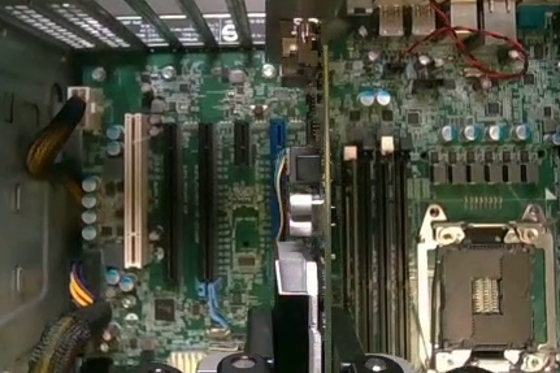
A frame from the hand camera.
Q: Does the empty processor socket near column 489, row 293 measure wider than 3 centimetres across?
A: yes
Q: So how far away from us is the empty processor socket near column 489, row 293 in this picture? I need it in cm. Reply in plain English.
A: Around 28.6 centimetres.
